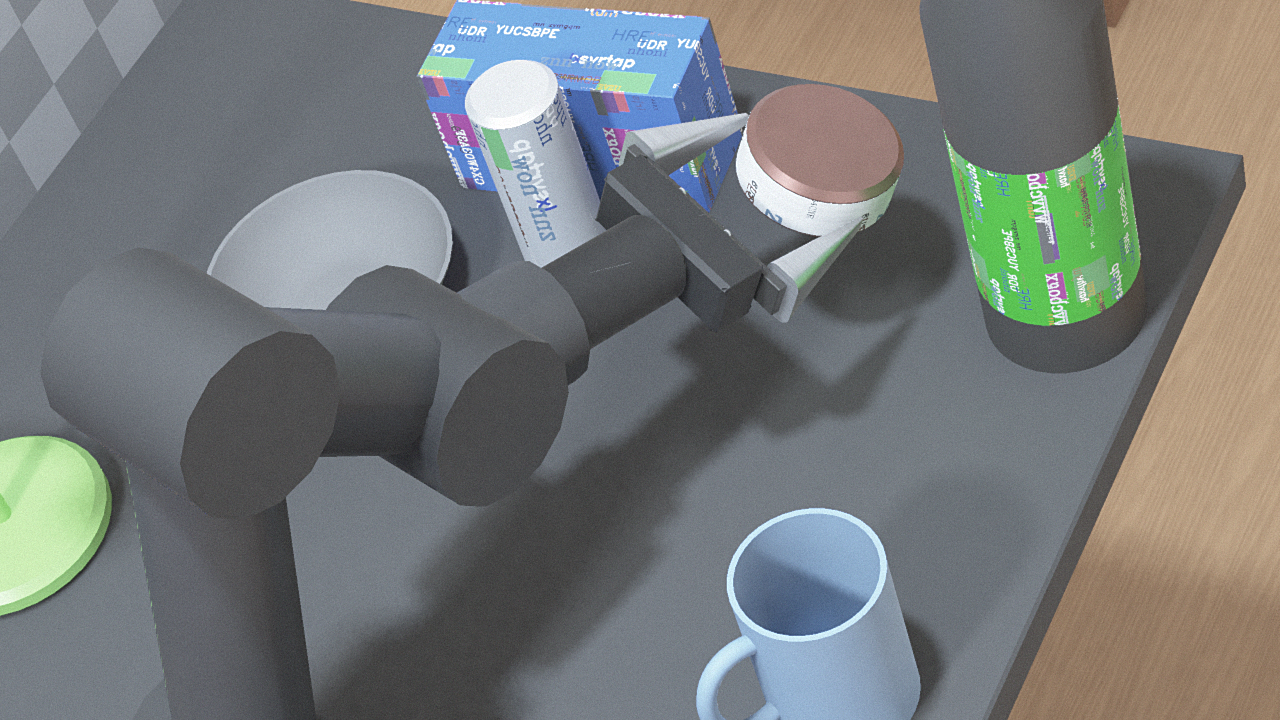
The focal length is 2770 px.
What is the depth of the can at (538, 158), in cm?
153.6
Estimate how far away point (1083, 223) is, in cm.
139.5
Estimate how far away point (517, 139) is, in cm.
151.7
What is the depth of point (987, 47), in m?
1.307
